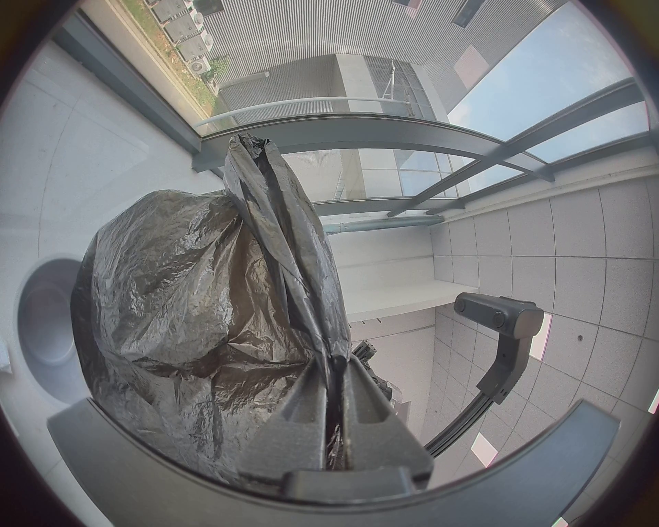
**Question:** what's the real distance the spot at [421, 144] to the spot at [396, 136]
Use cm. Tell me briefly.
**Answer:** My estimate is 15.0 cm.

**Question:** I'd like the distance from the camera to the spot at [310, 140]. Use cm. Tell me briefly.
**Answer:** The camera is 70.3 cm from the spot at [310, 140].

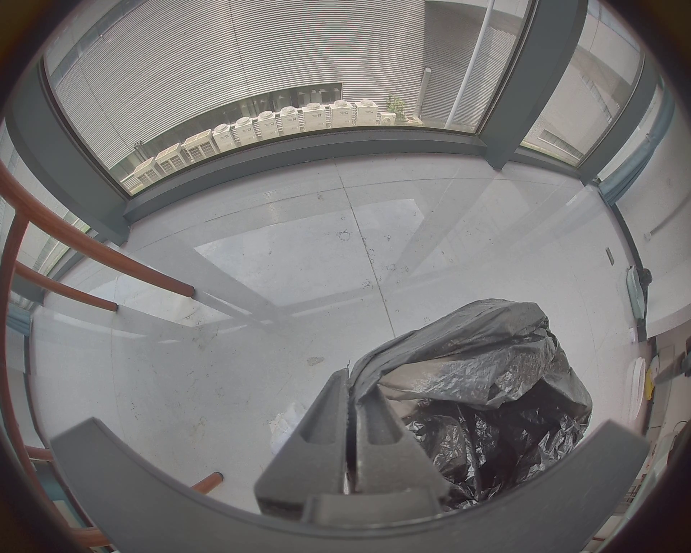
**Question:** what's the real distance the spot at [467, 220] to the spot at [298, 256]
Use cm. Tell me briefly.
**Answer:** My estimate is 46.4 cm.

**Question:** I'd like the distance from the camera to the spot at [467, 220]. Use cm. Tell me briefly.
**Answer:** The camera is 46.1 cm from the spot at [467, 220].

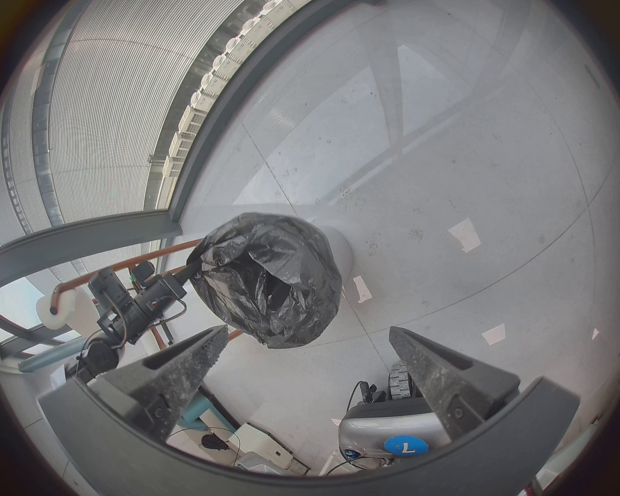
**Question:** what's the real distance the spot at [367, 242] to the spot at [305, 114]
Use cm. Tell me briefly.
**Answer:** My estimate is 39.6 cm.

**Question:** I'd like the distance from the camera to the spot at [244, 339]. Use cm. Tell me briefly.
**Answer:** The camera is 83.0 cm from the spot at [244, 339].

